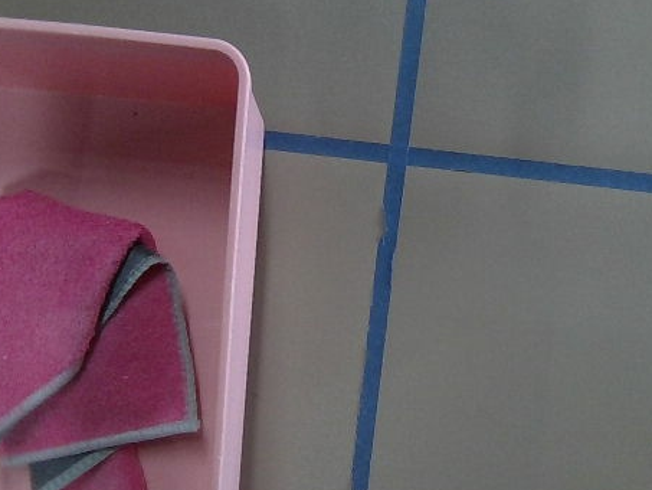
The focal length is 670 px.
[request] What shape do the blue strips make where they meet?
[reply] a cross
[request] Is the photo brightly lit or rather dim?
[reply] The photo is rather dim, with soft, muted lighting.
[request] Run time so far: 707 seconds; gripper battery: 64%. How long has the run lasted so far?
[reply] The run has lasted 707 seconds so far.
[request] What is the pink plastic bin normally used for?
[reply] holding or storing things
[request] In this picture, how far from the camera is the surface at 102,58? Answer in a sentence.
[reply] I'd estimate 29.1 centimetres.
